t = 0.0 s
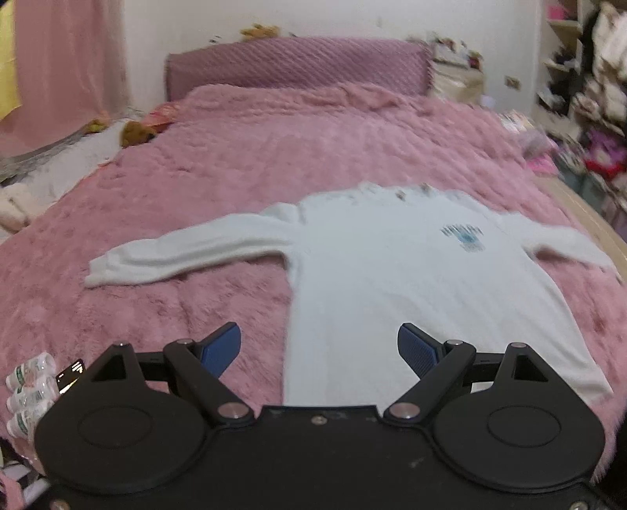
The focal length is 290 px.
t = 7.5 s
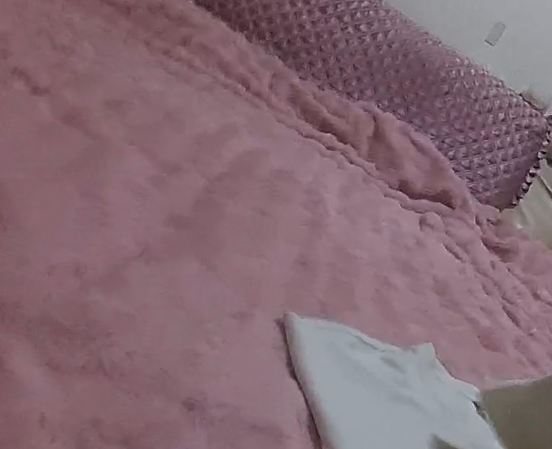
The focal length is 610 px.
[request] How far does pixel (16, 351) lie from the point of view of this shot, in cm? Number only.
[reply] 33
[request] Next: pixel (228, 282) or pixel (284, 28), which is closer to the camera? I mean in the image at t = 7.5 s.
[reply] pixel (228, 282)
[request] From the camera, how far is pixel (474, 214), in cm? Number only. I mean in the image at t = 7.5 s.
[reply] 162
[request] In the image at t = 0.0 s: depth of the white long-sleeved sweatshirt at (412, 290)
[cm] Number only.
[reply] 38
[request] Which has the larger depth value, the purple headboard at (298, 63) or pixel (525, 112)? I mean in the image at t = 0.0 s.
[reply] pixel (525, 112)
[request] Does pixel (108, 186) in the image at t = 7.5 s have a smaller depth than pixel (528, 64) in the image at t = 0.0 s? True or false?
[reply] true
